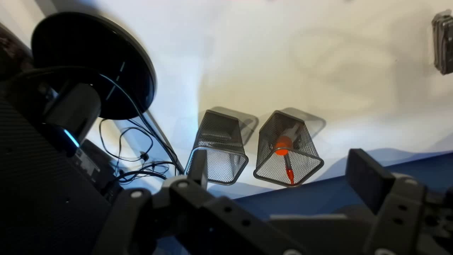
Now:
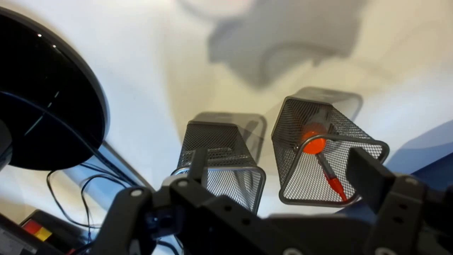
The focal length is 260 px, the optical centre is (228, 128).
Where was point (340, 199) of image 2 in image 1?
[290, 182]
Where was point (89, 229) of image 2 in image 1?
[118, 159]
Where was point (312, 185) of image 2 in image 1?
[275, 171]
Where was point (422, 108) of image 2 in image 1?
[364, 137]
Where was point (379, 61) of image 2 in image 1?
[342, 103]
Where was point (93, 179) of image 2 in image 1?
[130, 129]
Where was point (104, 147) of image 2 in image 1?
[145, 112]
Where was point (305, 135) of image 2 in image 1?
[278, 143]
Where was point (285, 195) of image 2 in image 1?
[257, 173]
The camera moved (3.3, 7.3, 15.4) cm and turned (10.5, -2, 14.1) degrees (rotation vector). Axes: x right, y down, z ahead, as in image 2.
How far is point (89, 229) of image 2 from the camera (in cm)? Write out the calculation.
In image 1: (118, 159)
Lens distortion: small
Without the rotation = (118, 159) rotated by (-10.5, 2, -14.1) degrees = (141, 234)
Parallax in x = 141 - 89 = 52 px
Pixels from centre = 141 - 228 = -87 px
Depth = (focal length · move right - pixels from centre · move ahead) / parallax = (260 · 3.3 - (-87) · 15.4) / 52 = (858 - (-1339.8)) / 52 = 2197.8 / 52 = 42.3 cm
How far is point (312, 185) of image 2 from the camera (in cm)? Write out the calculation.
In image 1: (275, 171)
Lens distortion: small
Without the rotation = (275, 171) rotated by (-10.5, 2, -14.1) degrees = (302, 207)
Parallax in y = 207 - 185 = 22 px
Pixels from centre = 207 - 128 = 79 px
Depth = (focal length · move down - pixels from centre · move ahead) / parallax = (260 · 7.3 - 79 · 15.4) / 22 = (1898 - 1216.6) / 22 = 681.4 / 22 = 31.0 cm
